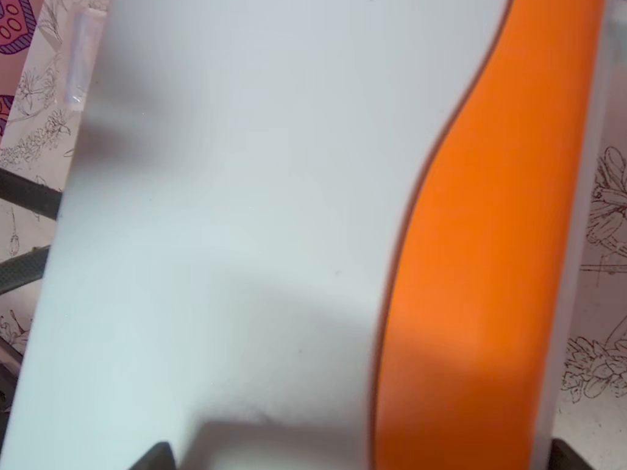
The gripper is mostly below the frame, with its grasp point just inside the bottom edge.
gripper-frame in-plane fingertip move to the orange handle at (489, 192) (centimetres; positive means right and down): (2.4, -6.1)
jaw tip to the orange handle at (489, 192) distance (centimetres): 6.6
